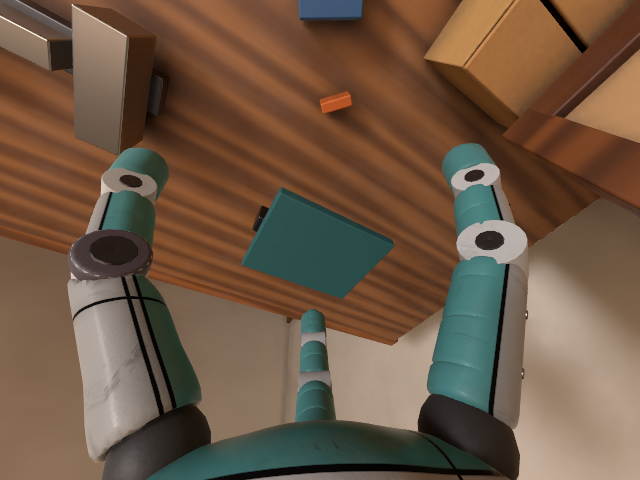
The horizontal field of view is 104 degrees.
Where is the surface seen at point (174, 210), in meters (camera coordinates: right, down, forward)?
(-0.231, -0.047, 0.395)

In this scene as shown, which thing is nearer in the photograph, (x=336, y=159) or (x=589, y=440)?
(x=336, y=159)

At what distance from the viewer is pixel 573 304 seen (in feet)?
1.80

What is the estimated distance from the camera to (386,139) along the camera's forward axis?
1.112ft

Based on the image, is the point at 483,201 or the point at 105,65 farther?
the point at 105,65

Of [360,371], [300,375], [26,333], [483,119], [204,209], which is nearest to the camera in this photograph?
[300,375]

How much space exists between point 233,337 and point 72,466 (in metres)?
0.83

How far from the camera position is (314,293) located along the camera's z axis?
543mm

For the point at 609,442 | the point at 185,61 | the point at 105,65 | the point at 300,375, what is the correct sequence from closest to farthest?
the point at 300,375
the point at 105,65
the point at 185,61
the point at 609,442

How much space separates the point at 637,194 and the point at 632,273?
1.832ft

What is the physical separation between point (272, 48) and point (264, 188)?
17.1 cm

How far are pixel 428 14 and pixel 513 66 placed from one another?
112mm

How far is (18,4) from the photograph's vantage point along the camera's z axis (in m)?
0.23

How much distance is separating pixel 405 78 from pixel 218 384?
1675 millimetres

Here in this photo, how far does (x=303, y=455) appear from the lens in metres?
0.03

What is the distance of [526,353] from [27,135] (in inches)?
38.83

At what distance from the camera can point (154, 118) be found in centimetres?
31.0

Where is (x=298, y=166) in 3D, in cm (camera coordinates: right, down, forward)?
(-3.1, -10.6, 35.8)

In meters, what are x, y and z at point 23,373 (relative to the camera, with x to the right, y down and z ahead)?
(-1.290, 0.581, 1.084)

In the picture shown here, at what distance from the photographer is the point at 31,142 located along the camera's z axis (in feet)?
1.05

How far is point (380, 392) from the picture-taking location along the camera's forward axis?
0.93 metres

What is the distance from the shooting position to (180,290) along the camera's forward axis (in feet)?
5.58

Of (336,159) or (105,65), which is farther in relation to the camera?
(336,159)
